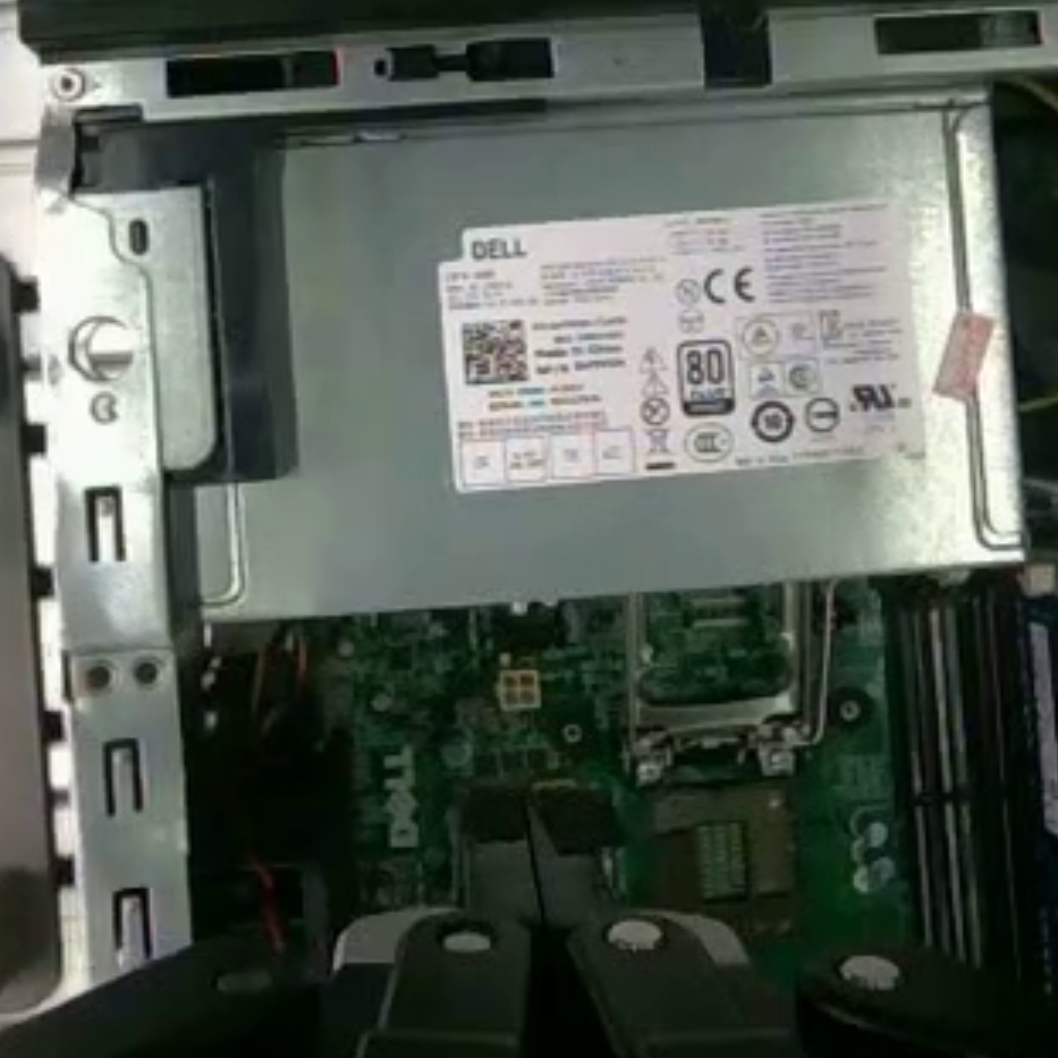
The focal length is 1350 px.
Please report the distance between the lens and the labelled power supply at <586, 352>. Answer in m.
It's 0.221 m away.
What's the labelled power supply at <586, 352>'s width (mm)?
Maybe 83 mm.
